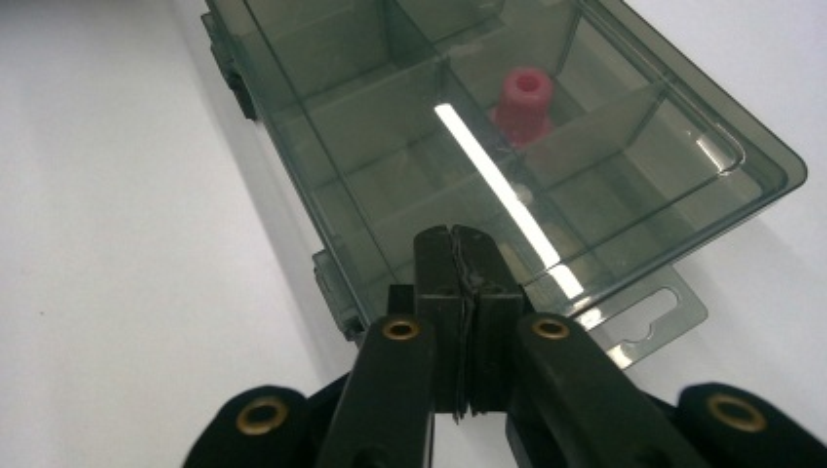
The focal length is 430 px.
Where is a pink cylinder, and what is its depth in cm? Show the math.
Position in the image: (525, 104)
Endpoints: (499, 98), (549, 115)
Apparent size = √((549 − 499)² + (115 − 98)²) = 53 px
Actual size ≈ 1.9 cm
Depth = focal length × actual size / apparent size = 430 × 1.9 / 53 = 15.4 cm
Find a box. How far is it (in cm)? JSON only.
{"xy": [391, 147], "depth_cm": 17.8}
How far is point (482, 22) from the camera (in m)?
0.211
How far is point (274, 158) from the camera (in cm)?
18.8
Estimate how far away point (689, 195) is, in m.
0.120
